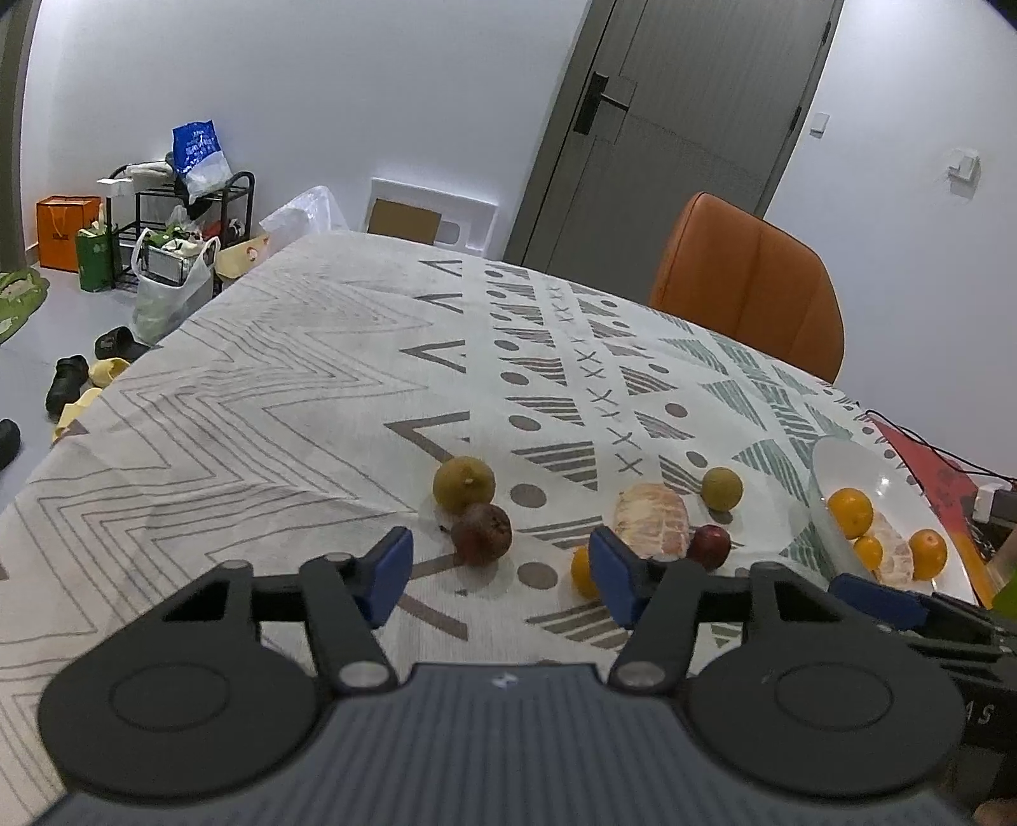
- Working right-to-left across the frame, which of the small orange at (849, 506) and the yellow-green fruit at (464, 483) gets handled last, the yellow-green fruit at (464, 483) or the small orange at (849, 506)?
a) the yellow-green fruit b) the small orange
- a) the yellow-green fruit
- Starting at the small orange at (849, 506) in the picture, which direction, left or right, leads horizontally to the yellow-green fruit at (464, 483)?
a) right b) left
- b) left
